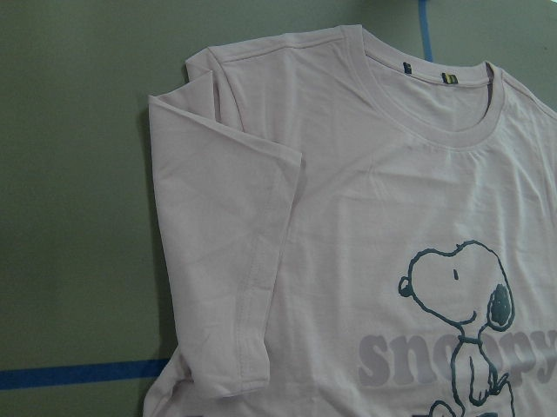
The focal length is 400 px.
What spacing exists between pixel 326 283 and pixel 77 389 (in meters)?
0.172

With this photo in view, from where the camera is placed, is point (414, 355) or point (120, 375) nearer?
point (120, 375)

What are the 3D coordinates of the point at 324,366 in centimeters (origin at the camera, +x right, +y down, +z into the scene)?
(3.1, 10.8, 28.1)

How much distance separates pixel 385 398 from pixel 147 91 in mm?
279

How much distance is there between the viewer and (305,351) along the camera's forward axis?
10.96 inches

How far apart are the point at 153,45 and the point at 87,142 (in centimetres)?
9.1

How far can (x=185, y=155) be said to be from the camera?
284mm

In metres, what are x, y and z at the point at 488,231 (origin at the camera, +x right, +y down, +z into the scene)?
(0.193, 0.019, 0.372)

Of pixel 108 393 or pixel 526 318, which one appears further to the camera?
pixel 526 318

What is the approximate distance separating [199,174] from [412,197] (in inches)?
7.20

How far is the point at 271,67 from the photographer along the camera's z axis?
332 millimetres

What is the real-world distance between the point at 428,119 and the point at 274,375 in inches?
10.54

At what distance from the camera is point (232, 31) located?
1.073 feet

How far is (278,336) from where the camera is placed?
0.900 feet

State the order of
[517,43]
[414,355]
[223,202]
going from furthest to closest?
[517,43], [414,355], [223,202]

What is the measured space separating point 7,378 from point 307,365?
0.177 m

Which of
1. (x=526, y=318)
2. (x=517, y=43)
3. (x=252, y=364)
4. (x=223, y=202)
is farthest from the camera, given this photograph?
(x=517, y=43)

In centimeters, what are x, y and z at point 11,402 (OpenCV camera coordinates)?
(-14.3, 10.3, 21.5)

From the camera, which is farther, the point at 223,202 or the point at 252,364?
the point at 223,202

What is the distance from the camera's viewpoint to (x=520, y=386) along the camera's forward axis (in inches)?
13.35

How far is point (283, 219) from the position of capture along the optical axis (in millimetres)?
298

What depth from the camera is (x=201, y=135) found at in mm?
291

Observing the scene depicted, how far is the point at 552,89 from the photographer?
1.532 feet
